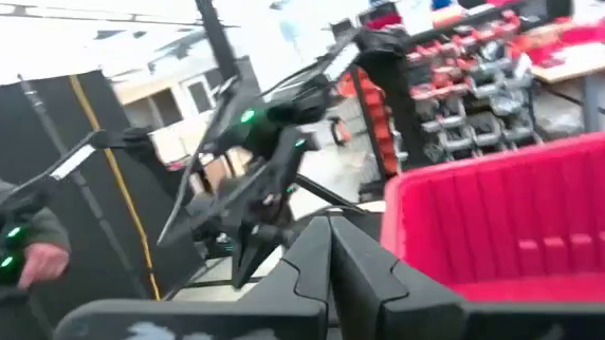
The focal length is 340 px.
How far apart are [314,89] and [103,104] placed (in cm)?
236.1

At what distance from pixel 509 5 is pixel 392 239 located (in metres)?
2.072

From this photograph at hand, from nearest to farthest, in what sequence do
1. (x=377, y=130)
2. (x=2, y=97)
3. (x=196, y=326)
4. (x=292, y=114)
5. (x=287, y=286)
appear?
(x=196, y=326)
(x=287, y=286)
(x=292, y=114)
(x=2, y=97)
(x=377, y=130)

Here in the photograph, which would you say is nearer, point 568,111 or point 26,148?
point 26,148

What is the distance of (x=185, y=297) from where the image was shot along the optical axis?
2.412 metres

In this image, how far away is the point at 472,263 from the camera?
53.3cm

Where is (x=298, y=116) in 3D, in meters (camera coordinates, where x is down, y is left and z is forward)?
(-0.070, 0.005, 0.449)

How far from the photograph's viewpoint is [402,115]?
27.68 inches

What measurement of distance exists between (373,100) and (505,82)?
841 millimetres

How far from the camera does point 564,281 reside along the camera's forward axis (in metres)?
0.489

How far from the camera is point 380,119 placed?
2560mm

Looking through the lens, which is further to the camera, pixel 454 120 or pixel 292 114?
pixel 454 120

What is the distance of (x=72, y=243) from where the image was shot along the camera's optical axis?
6.795 ft

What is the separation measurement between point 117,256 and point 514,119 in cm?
267.3

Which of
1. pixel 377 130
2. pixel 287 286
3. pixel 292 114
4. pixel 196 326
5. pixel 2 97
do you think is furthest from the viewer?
pixel 377 130

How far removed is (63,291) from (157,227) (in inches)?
26.99

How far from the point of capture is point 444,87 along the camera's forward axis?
83.23 inches

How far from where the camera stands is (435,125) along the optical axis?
216.2 centimetres

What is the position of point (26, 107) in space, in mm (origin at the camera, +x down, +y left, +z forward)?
(-374, 1636, 1966)

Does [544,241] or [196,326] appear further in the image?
[544,241]

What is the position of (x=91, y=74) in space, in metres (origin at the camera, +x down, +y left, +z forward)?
(-0.660, 1.455, 2.302)

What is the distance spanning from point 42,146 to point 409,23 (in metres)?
2.339

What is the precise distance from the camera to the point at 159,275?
2458 mm
